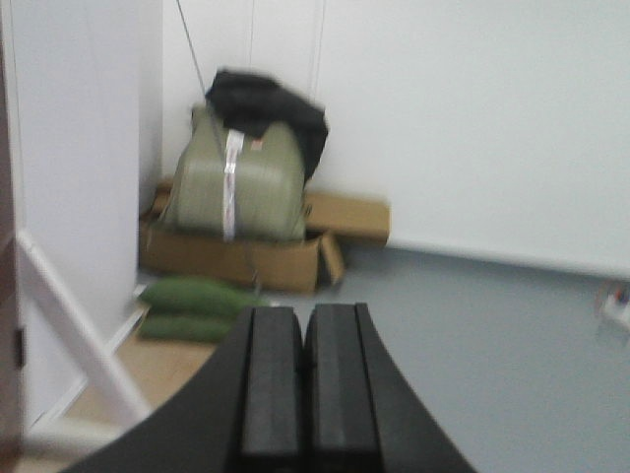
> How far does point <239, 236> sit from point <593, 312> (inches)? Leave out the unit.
69.8
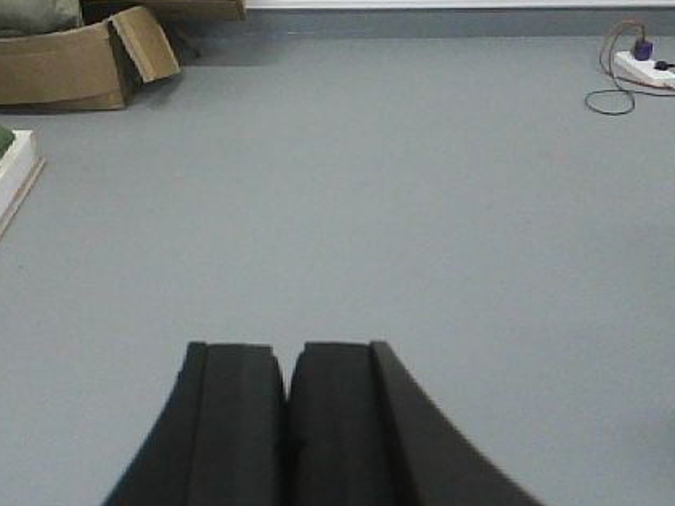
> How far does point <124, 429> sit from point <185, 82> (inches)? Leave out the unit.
54.3
